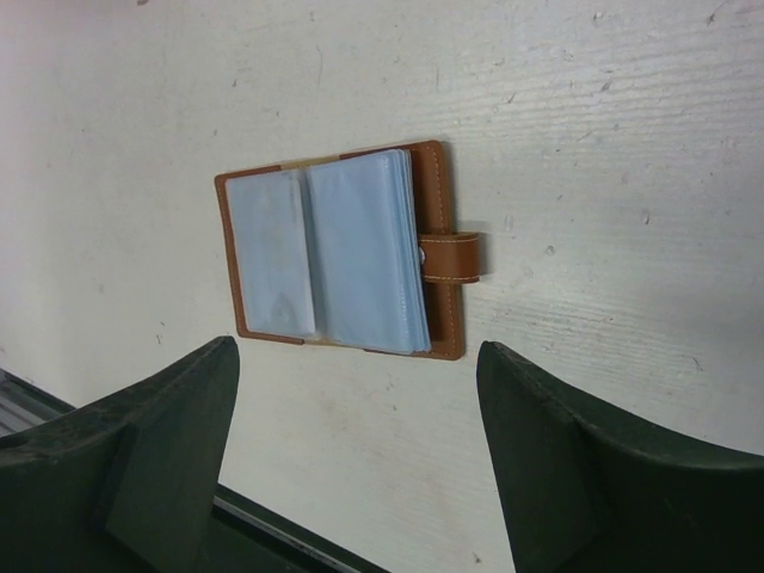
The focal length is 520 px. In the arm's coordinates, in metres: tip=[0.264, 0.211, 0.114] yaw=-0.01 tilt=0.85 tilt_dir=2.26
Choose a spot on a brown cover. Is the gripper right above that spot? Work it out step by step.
Brown cover: at (453, 250)
Where the gripper would land: (498, 277)
Offset right in the picture ≈ -0.016 m
Offset up in the picture ≈ 0.013 m
Picture right, in the arm's axes = (cos(yaw), sin(yaw)) = (cos(-0.01), sin(-0.01)) = (1.000, -0.010)
Picture up, in the arm's axes = (-sin(yaw), cos(yaw)) = (0.010, 1.000)
Move = offset right × picture right + offset up × picture up = -0.016 × (1.000, -0.010) + 0.013 × (0.010, 1.000) = (-0.016, 0.013) m
Goal = tip + move = (0.264, 0.211) + (-0.016, 0.013) = (0.248, 0.224) m
Length of the move = √((-0.016)² + 0.013²) = 0.021 m
Lined up (within 0.02 m)? 0.021 ≥ 0.02, so no
